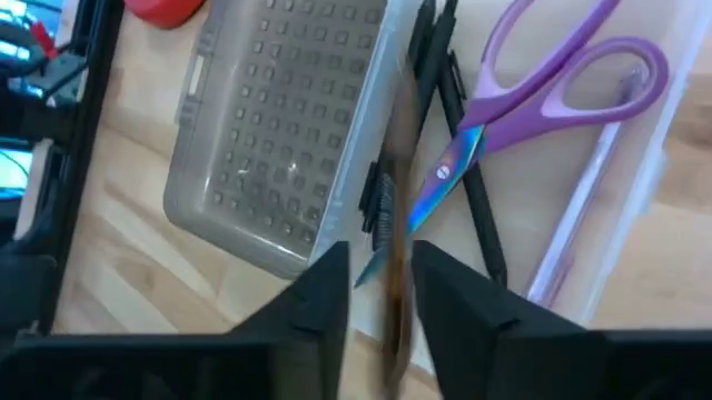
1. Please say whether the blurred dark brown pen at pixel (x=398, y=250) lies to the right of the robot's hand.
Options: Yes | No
Yes
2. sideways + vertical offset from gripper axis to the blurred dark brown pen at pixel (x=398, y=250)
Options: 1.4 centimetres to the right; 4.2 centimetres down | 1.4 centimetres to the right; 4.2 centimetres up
1.4 centimetres to the right; 4.2 centimetres down
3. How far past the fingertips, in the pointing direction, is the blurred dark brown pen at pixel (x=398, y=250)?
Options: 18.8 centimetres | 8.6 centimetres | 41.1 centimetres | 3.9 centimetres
8.6 centimetres
